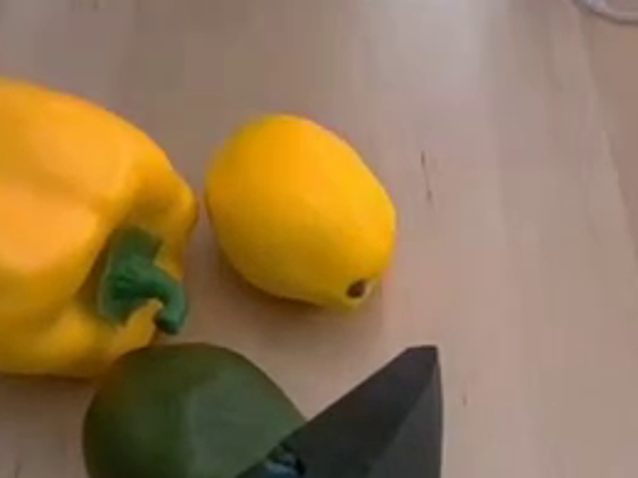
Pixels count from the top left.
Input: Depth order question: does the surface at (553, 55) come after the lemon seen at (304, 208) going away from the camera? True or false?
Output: true
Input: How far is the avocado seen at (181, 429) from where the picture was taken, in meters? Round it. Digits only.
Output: 0.20
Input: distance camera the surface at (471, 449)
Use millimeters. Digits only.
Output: 240
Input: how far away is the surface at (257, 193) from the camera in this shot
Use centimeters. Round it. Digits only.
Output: 24
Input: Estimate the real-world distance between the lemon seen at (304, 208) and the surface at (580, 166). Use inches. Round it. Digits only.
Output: 5
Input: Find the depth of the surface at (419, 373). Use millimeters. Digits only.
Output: 96
